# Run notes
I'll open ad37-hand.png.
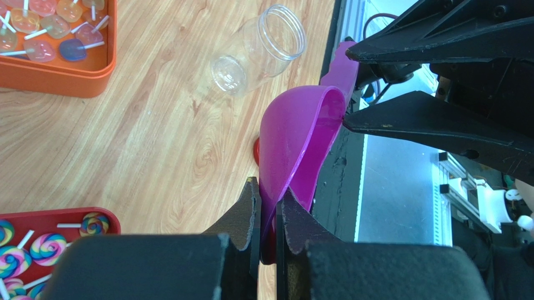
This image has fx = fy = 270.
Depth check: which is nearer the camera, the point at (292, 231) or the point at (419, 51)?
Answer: The closer one is the point at (292, 231).
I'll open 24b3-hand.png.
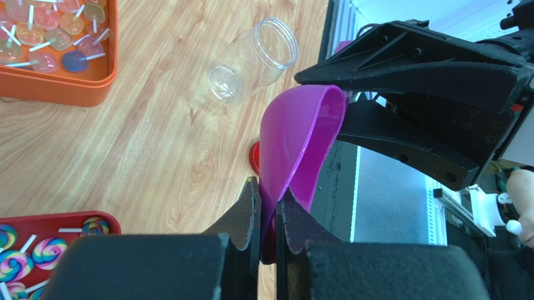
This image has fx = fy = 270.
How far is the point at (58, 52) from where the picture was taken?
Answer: I'd say 280 millimeters.
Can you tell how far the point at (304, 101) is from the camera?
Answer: It's 133 millimeters away.
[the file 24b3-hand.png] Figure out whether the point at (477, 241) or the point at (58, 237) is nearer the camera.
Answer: The point at (58, 237) is nearer.
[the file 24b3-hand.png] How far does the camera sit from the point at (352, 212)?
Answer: 535 millimeters or so.
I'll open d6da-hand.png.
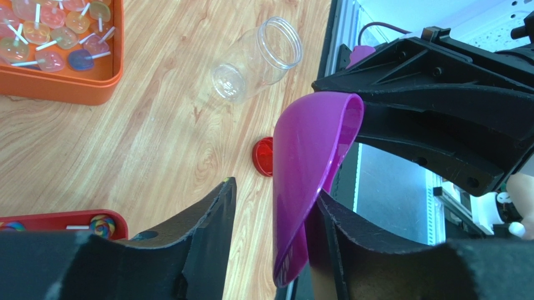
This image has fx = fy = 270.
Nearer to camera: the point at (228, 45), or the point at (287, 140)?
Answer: The closer one is the point at (287, 140).
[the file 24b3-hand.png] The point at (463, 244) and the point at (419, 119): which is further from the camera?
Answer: I think the point at (463, 244).
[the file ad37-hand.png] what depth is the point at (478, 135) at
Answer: It's 163 millimeters away.
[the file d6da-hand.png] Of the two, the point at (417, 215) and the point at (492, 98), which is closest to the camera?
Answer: The point at (492, 98) sits closer.
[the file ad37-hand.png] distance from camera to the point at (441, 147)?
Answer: 176 millimeters or so.
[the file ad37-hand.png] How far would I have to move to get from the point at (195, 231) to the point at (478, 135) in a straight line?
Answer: ~291 millimeters
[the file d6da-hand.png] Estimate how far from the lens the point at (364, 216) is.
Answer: Around 566 millimeters.
